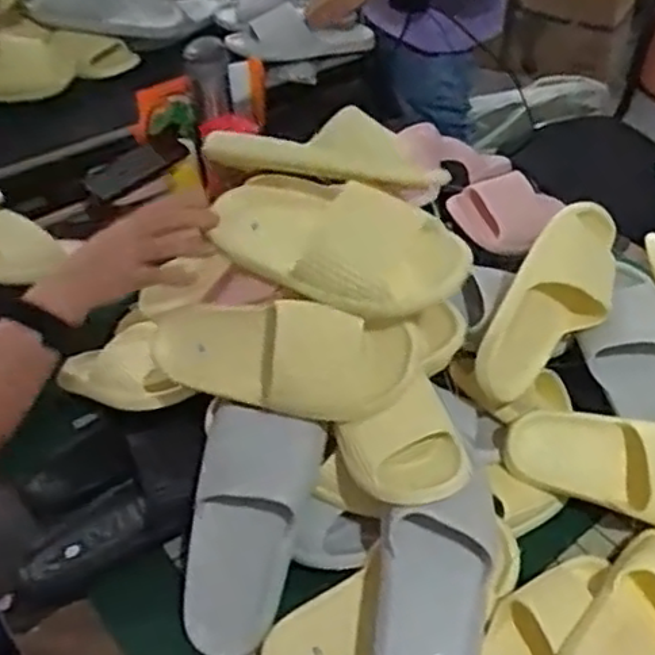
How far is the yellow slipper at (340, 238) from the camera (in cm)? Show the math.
Edge pixels: (217, 200), (461, 286)
Real size parallel to the image plane ≈ 24.6 cm
Apparent size = sqrt((461 - 217)^2 + (286 - 200)^2) = 259 px
Focal length ≈ 810 px
Depth = focal length * real size / apparent size = 810 * 24.6 / 259 = 76.9 cm
